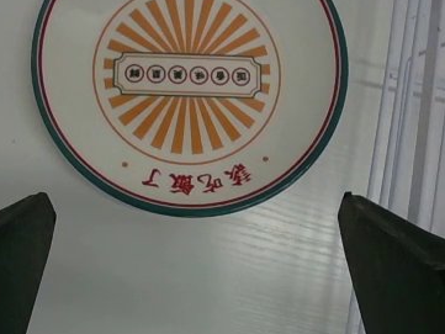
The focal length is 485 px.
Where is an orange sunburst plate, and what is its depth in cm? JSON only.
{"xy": [189, 63], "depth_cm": 32.0}
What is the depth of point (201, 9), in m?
0.326
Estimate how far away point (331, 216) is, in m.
0.319
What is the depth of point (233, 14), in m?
0.327
